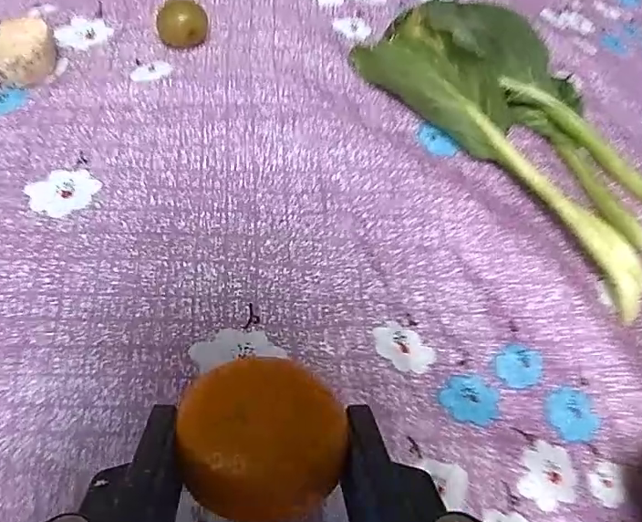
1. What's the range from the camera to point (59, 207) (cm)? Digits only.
18.0
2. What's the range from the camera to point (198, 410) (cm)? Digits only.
10.7
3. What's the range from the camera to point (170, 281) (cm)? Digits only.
17.2
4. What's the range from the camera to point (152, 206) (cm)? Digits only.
18.6
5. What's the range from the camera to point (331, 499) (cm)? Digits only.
14.4
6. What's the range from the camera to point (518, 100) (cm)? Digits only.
24.7
